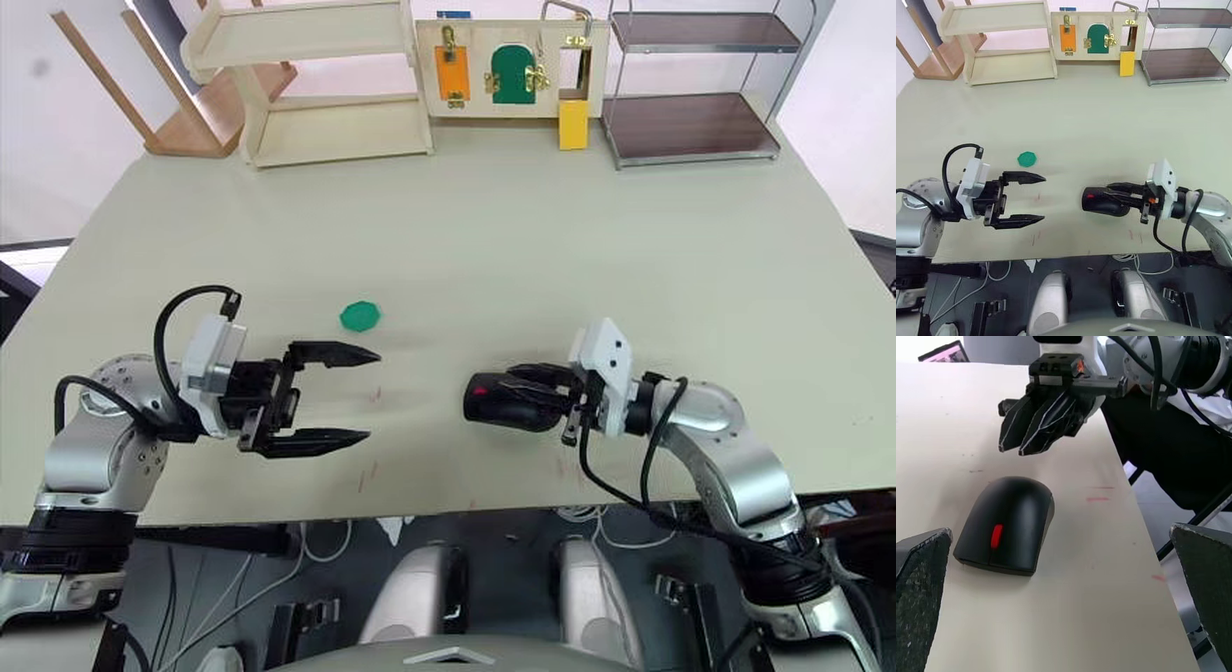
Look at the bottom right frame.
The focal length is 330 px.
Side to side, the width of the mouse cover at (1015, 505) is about 0.059 m.
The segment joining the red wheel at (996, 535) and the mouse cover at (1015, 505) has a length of 0.030 m.
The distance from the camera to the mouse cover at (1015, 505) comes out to 0.240 m.
